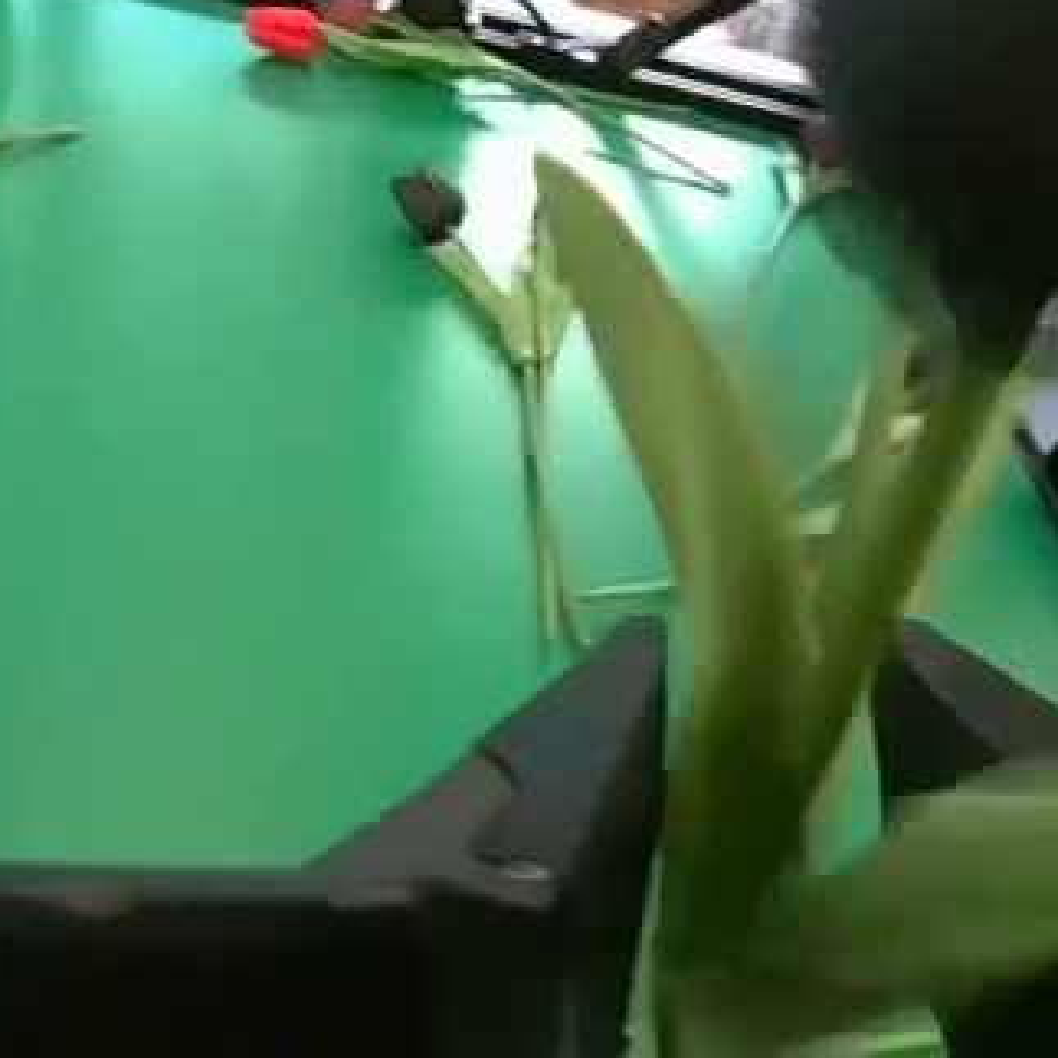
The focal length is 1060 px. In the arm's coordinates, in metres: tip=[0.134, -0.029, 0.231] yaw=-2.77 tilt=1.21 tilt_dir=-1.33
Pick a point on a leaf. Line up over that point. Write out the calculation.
Leaf: pixel (1030, 872)
Spot straight below the gripper: (750, 663)
Gap right in the picture ≈ 0.006 m
Gap up in the picture ≈ -0.036 m
Picture right, in the arm's axes = (cos(yaw), sin(yaw)) = (cos(-2.77), sin(-2.77)) = (-0.932, -0.363)
Picture up, in the arm's axes = (-sin(yaw), cos(yaw)) = (0.363, -0.932)
Move = gap right · picture right + gap up · picture up = 0.006 · (-0.932, -0.363) + (-0.036) · (0.363, -0.932) = (-0.019, 0.031) m
New position = tip + move = (0.134, -0.029) + (-0.019, 0.031) = (0.115, 0.002) m
Distance to move = √((-0.019)² + 0.031²) = 0.036 m
Lined up before moving (within 0.02 m)? 0.036 ≥ 0.02, so no
